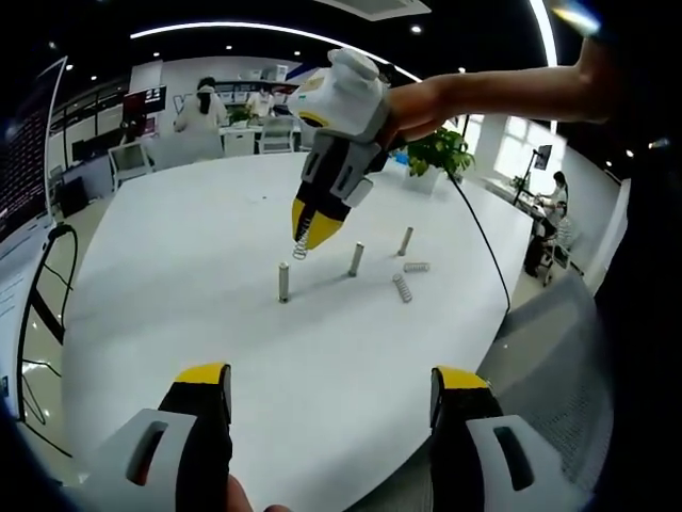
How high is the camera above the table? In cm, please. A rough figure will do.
22 centimeters
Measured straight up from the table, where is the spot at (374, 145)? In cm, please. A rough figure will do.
20 centimeters
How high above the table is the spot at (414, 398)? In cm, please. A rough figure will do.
0 centimeters
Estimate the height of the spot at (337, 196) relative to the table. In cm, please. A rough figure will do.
15 centimeters
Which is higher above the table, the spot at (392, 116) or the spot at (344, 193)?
The spot at (392, 116)
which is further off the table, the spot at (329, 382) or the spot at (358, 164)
The spot at (358, 164)
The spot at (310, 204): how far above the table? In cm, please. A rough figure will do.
13 centimeters
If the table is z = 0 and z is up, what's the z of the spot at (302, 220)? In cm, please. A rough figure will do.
11 centimeters
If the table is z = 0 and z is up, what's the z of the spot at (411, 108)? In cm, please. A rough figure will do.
25 centimeters
